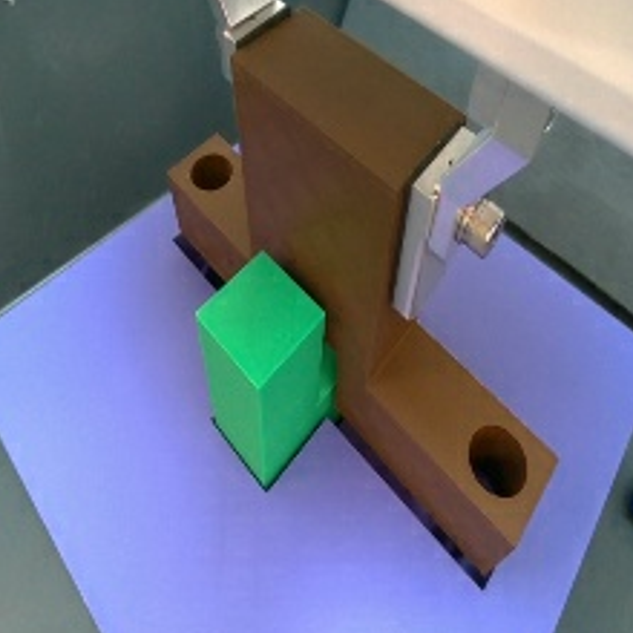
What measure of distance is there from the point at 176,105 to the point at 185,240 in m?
0.116

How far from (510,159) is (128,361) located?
0.538 ft

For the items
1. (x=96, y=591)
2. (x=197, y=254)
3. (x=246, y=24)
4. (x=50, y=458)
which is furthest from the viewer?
(x=197, y=254)

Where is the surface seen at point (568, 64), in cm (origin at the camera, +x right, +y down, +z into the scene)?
(3.7, -2.7, 6.5)

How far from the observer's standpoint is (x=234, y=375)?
0.462 ft

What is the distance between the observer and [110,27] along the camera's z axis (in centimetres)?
26.7

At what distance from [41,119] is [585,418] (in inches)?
12.09

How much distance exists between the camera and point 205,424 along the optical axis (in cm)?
18.4

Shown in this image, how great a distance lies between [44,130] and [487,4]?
0.269 meters

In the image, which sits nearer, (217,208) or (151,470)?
(151,470)

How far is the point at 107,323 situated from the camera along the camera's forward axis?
0.204 m

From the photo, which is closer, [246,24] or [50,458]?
[246,24]

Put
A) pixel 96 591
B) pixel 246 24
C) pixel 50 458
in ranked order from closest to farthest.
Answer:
1. pixel 246 24
2. pixel 96 591
3. pixel 50 458

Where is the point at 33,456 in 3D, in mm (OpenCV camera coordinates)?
(-110, 41, 172)

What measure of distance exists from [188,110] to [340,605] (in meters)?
0.271

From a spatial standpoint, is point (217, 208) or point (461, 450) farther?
point (217, 208)

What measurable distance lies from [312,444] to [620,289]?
233mm

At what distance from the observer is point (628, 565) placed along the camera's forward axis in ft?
0.726

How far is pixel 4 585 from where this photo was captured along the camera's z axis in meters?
0.199

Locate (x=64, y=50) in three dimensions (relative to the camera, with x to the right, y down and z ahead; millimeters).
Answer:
(-146, -116, 254)

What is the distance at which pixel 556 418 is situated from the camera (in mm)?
195

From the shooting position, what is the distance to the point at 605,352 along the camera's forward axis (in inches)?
8.39

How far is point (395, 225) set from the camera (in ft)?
0.359
